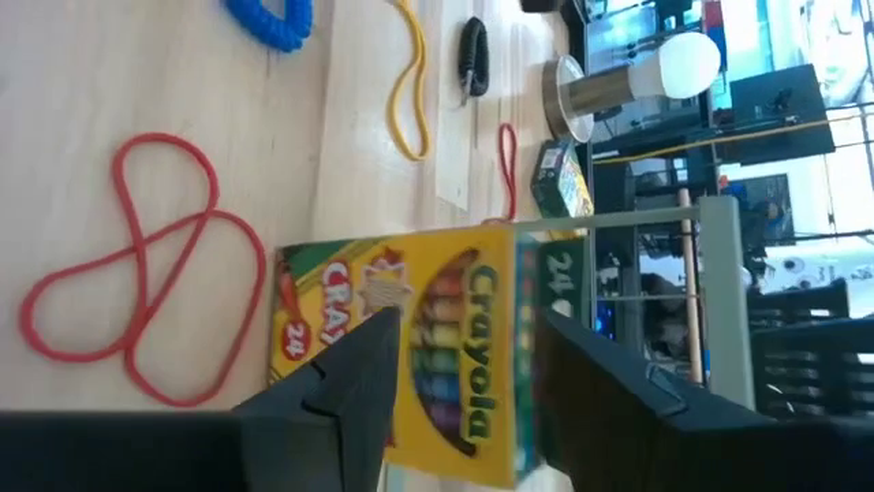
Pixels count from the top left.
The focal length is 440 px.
To get closer to the blue coil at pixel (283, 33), which way should the gripper slide sideways in the camera's view, left or right?
Left.

If this photo were placed immediately to the right of another photo, would the blue coil be closer to the join than to this photo's outer edge?
Yes.

